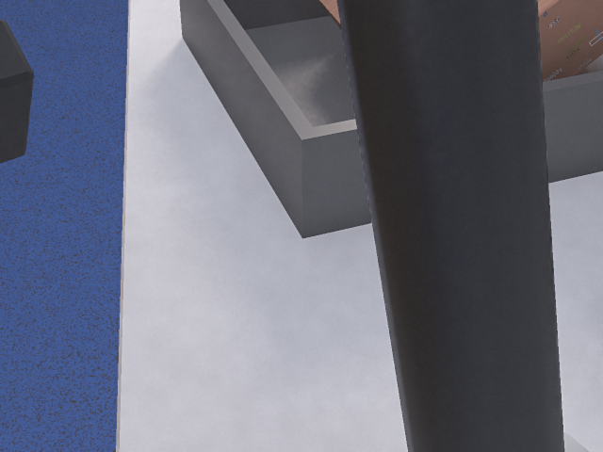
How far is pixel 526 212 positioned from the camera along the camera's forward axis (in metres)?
0.28

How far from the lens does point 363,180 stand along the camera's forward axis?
0.69 meters

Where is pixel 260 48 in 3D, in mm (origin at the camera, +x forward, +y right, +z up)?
(903, -34, 147)

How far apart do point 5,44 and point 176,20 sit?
1.801 feet

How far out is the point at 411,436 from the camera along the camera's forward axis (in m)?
0.33

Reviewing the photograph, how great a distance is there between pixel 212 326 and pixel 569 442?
0.30 metres

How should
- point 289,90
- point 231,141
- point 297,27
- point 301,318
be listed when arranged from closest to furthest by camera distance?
point 301,318, point 231,141, point 289,90, point 297,27

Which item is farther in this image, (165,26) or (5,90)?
(165,26)

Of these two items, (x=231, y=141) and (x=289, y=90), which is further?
(x=289, y=90)

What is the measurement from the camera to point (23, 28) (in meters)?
3.00

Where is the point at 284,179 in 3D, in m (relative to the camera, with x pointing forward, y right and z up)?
(0.712, -0.011, 0.030)

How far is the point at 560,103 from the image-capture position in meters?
0.71

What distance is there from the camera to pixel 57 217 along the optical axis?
229.3cm

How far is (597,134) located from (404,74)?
0.51 meters

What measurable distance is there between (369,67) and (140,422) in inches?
13.94

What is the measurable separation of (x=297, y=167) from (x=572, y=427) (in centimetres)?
22.9

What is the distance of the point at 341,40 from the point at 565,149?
0.824 feet

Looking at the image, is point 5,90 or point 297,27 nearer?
point 5,90

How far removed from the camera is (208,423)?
0.57 m

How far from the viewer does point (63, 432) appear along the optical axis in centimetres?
181.0

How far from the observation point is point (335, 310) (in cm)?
64.4

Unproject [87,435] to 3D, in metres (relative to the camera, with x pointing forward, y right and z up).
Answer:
(1.805, -0.355, -0.347)

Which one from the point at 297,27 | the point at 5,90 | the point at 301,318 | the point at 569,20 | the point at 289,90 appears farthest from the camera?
the point at 297,27
